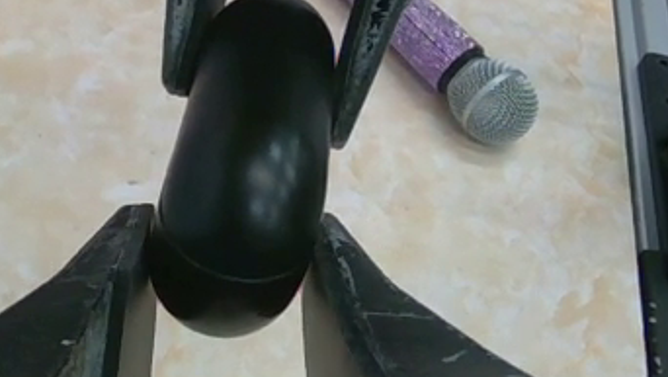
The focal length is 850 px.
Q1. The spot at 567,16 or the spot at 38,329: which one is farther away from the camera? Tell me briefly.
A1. the spot at 567,16

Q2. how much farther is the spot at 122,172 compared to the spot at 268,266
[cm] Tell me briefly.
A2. I'd say 37.0 cm.

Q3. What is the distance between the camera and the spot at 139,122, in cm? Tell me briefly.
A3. Roughly 51.7 cm from the viewpoint.

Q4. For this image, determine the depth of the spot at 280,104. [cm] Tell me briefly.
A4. Estimated at 13.0 cm.

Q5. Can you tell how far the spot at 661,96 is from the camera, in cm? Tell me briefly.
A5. Maybe 62.2 cm.

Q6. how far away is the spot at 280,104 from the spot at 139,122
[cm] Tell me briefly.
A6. Somewhere around 40.4 cm.

